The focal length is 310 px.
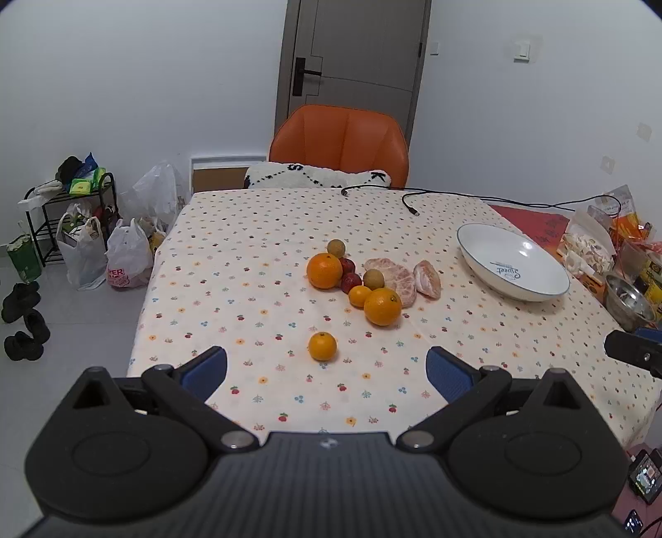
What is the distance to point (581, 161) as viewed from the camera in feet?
2.500

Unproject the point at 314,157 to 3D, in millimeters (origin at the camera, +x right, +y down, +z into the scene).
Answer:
(-52, -421, 1031)

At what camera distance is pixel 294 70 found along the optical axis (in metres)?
1.434

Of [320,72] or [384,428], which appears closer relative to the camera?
[384,428]

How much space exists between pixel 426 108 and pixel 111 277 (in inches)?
79.03

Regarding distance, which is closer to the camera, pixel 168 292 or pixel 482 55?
pixel 168 292

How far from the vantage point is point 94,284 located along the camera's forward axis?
132.3cm

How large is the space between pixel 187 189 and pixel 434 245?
1512mm

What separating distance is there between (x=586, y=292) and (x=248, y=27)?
183.9 centimetres

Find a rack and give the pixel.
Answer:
[49,228]

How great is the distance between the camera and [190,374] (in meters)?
0.103

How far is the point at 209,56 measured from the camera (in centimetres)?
126.0

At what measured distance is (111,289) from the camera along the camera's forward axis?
4.420 ft

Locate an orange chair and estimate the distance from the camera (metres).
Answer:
(339, 145), 1.028 metres

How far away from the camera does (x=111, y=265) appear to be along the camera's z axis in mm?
1226

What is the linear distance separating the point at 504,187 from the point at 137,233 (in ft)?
5.523

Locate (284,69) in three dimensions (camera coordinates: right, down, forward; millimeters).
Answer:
(-245, -1151, 1416)

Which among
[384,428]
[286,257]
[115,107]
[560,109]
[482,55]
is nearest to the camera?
[384,428]

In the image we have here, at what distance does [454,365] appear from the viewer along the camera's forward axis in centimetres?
11.4
